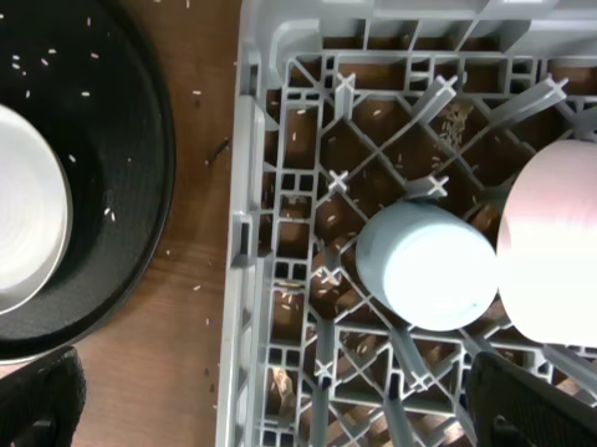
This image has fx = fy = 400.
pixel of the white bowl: 13,211
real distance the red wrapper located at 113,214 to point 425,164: Can't see any red wrapper
